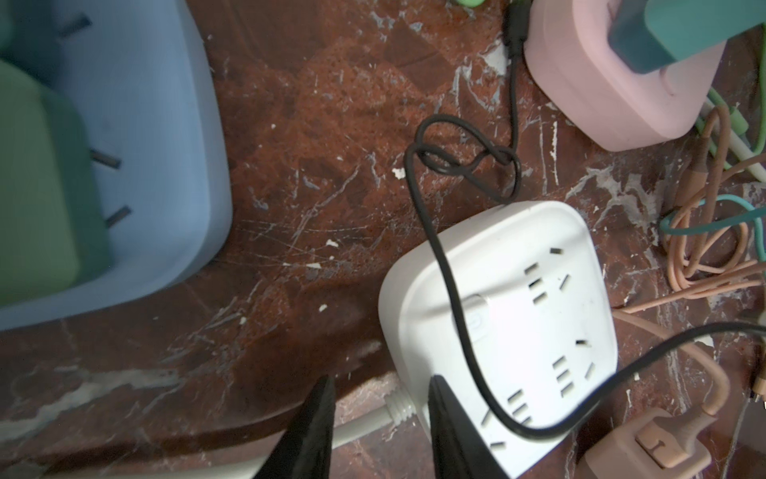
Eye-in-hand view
If a pointer landed on the pink socket located at (613, 83) when it was meant for the blue socket located at (145, 145), which direction would correct it, right or left?
[a] left
[b] right
a
To decrease the gap between the blue socket located at (145, 145) and the pink socket located at (613, 83) by moving only the blue socket located at (145, 145), do I sweep it right or left in the image?
[a] right
[b] left
a
